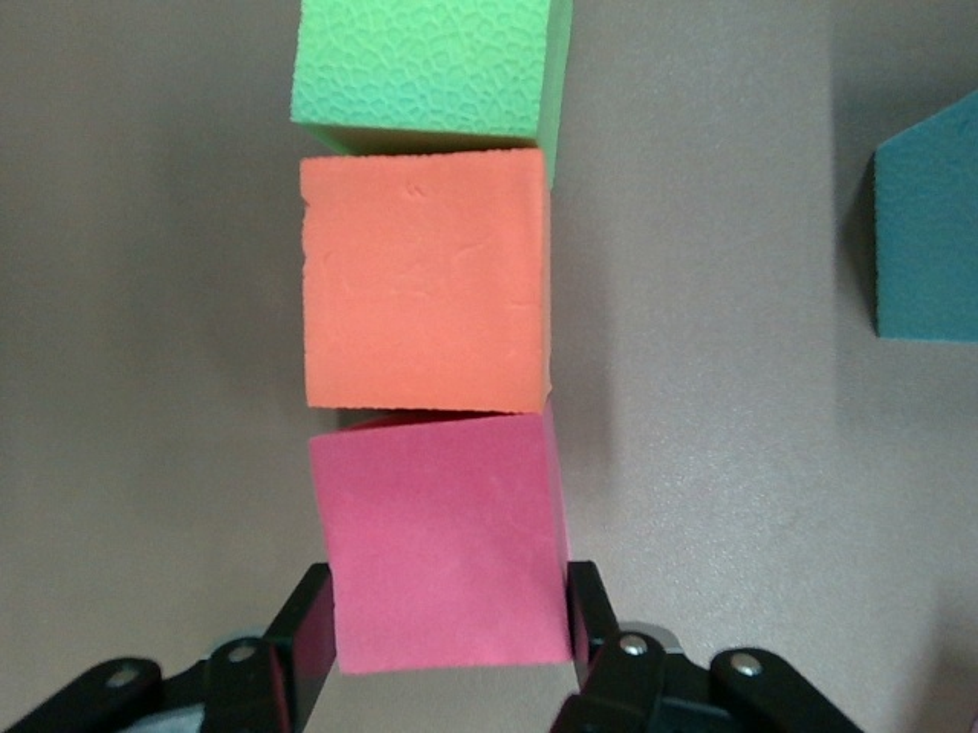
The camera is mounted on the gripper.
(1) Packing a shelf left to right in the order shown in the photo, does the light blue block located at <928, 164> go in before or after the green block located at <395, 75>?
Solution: After.
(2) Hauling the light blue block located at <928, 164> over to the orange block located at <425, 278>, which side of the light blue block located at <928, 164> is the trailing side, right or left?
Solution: Right.
